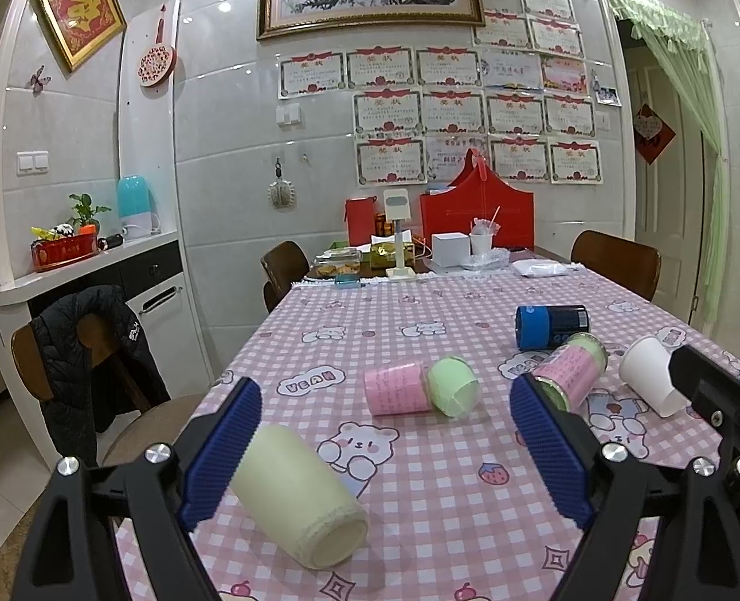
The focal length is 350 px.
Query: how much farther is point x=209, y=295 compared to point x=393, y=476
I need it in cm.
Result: 124.5
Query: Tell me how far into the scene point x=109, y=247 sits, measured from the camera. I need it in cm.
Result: 110.0
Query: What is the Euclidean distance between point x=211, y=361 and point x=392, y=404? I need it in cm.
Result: 154.8
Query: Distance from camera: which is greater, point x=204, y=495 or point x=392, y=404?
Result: point x=392, y=404
